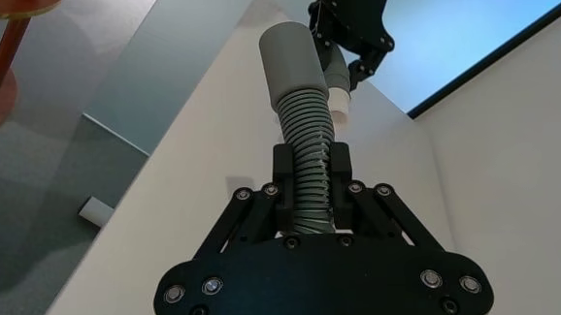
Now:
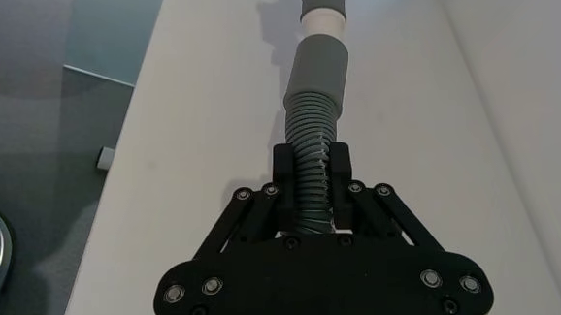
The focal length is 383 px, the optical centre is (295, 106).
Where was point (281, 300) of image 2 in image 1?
on the gripper
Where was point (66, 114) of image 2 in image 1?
[69, 157]
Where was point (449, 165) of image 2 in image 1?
hidden
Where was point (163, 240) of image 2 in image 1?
[163, 237]
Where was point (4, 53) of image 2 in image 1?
[37, 90]
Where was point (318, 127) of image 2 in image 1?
moved
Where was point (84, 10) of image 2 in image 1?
[123, 70]
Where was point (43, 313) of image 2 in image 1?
out of view
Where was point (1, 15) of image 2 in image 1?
[48, 58]
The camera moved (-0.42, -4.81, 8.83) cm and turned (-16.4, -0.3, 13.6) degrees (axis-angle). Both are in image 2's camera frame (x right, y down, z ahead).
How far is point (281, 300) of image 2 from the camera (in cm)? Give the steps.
Match in image 1: it moves with the camera, so can't triangulate
Depth by eye ≈ 10.0 cm
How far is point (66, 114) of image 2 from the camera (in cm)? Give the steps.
Match in image 1: (69, 157)
Lens distortion: small
Without the rotation = (69, 157) rotated by (16.4, 0.3, -13.6) degrees = (80, 99)
Disparity in y = 99 − 114 = -15 px
Pixels from centre = 99 − 106 = -7 px
Depth = (focal length × move down − pixels from centre × move ahead) / disparity = (383 × (-4.81) − (-7) × 8.83) / (-15) = (-1842.23 − (-61.81)) / (-15) = -1780.42 / (-15) = 118.7 cm
